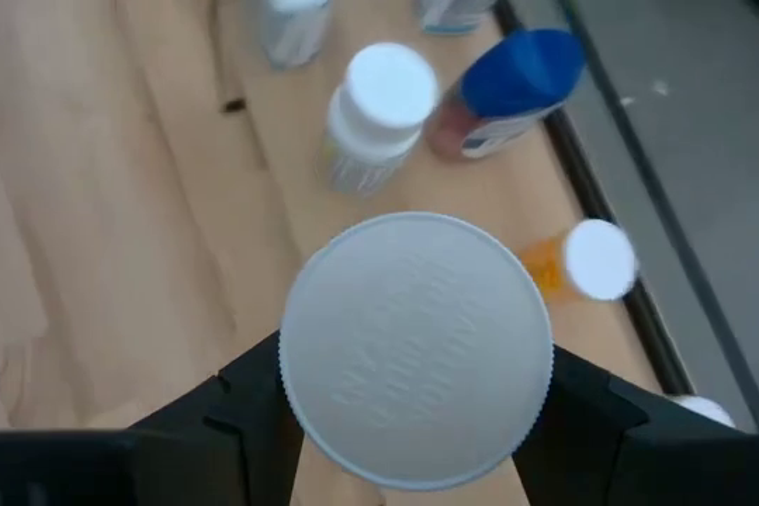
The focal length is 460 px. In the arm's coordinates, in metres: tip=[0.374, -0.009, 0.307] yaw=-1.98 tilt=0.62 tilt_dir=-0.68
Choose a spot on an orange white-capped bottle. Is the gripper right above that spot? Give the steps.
Orange white-capped bottle: at (416, 349)
Spot straight below the gripper: (403, 333)
Gap right in the image ≈ -0.007 m (as if seen from straight overhead; perspective puts the point's pixel right of the landing spot)
Gap up in the image ≈ -0.005 m
Image right, in the arm's axes = (cos(yaw), sin(yaw)) = (cos(-1.98), sin(-1.98)) = (-0.398, -0.917)
Image up, in the arm's axes = (-sin(yaw), cos(yaw)) = (0.917, -0.398)
Move = gap right · image right + gap up · image up = -0.007 · (-0.398, -0.917) + (-0.005) · (0.917, -0.398) = (-0.002, 0.008) m
Goal = tip + move = (0.374, -0.009) + (-0.002, 0.008) = (0.372, -0.001) m
Distance to move = √((-0.002)² + 0.008²) = 0.008 m
Lined up (within 0.02 m)? 0.008 < 0.02, so yes
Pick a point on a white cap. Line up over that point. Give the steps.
White cap: at (322, 420)
Spot straight below the gripper: (403, 333)
Gap right in the image ≈ -0.022 m
Gap up in the image ≈ -0.016 m
Image right, in the arm's axes = (cos(yaw), sin(yaw)) = (cos(-1.98), sin(-1.98)) = (-0.398, -0.917)
Image up, in the arm's axes = (-sin(yaw), cos(yaw)) = (0.917, -0.398)
Move = gap right · image right + gap up · image up = -0.022 · (-0.398, -0.917) + (-0.016) · (0.917, -0.398) = (-0.006, 0.027) m
Goal = tip + move = (0.374, -0.009) + (-0.006, 0.027) = (0.368, 0.018) m
Distance to move = √((-0.006)² + 0.027²) = 0.028 m
Lined up to begin with (within 0.02 m)? 0.028 ≥ 0.02, so no
